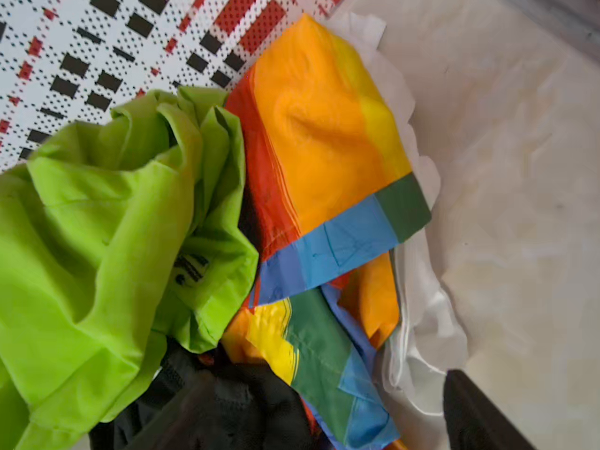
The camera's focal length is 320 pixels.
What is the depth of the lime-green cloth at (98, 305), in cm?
16.4
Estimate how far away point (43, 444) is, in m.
0.15
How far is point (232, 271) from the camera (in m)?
0.20
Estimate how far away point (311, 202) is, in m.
0.15
